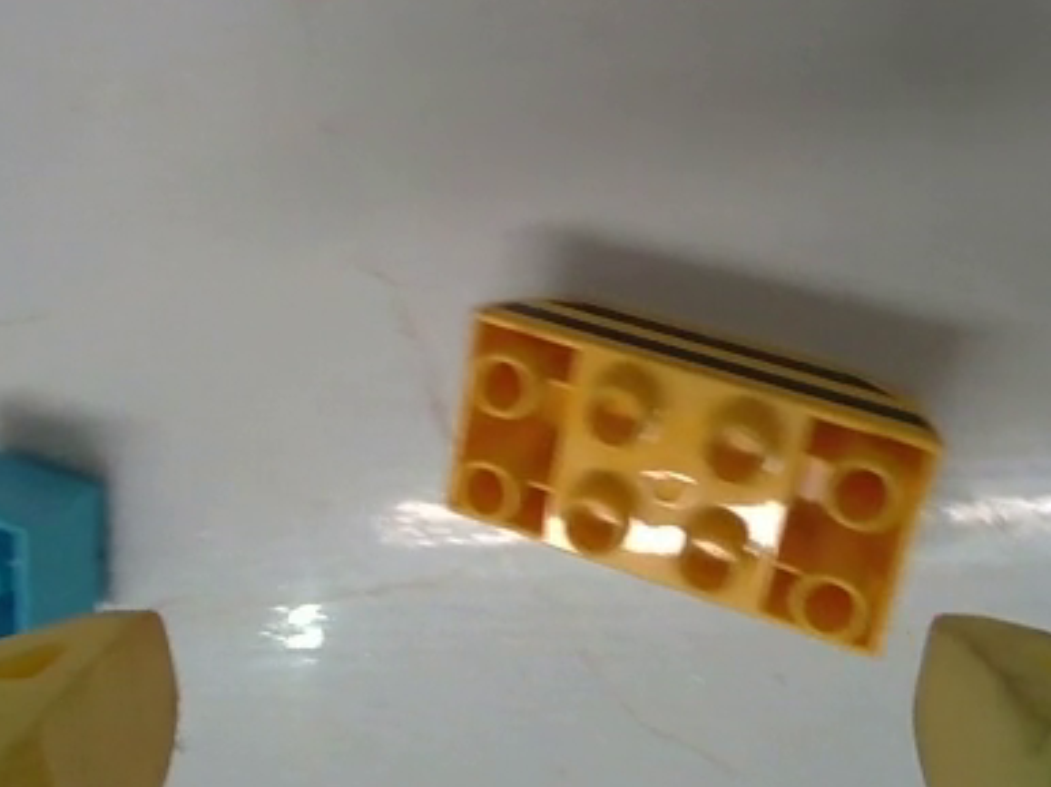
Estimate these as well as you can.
<question>Rotate the picture 90 degrees clockwise: which edge, bottom or top, is the orange-yellow lego @ (722,469) now closer to?</question>
<answer>bottom</answer>
<question>Viewed in portrait after a clockwise quarter-turn, does the orange-yellow lego @ (722,469) lie toward the bottom or top?</question>
<answer>bottom</answer>
